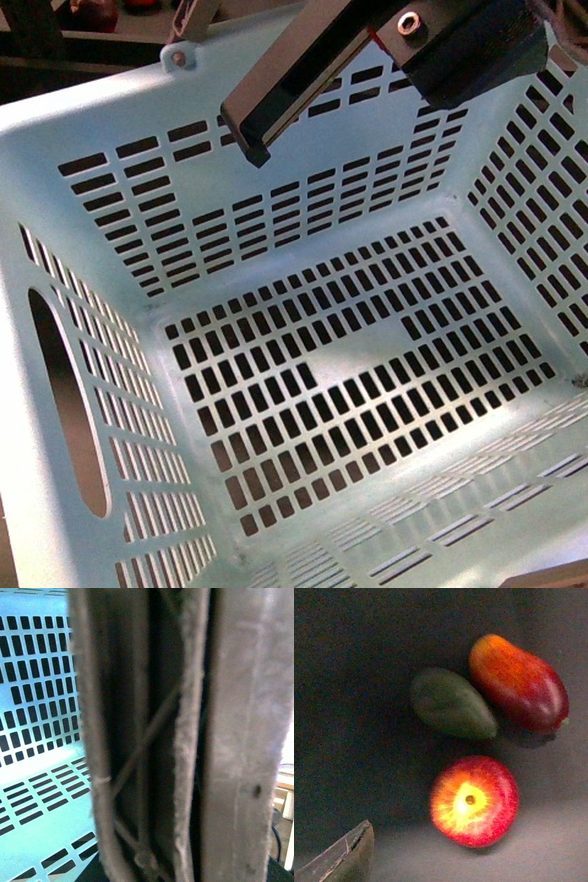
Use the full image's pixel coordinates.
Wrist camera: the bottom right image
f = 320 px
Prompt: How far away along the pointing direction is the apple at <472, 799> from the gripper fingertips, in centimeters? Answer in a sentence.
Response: Moving straight along its axis, the tool tip reaches the level of the apple at <472, 799> after 12.9 centimeters.

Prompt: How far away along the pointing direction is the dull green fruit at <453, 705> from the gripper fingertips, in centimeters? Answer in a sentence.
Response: Moving straight along its axis, the tool tip reaches the level of the dull green fruit at <453, 705> after 21.2 centimeters.

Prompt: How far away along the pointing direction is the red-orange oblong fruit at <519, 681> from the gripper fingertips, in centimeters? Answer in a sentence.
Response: Moving straight along its axis, the tool tip reaches the level of the red-orange oblong fruit at <519, 681> after 22.1 centimeters.

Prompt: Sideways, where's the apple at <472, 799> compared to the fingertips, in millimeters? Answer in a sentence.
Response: For the fingers to line up with the apple at <472, 799>, the hand should shift 13 millimeters to the left.

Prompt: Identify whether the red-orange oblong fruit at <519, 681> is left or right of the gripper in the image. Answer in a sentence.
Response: The red-orange oblong fruit at <519, 681> is positioned to the gripper's right.

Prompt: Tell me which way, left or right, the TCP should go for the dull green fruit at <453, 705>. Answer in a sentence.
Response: To reach the dull green fruit at <453, 705>, the hand has to go left.

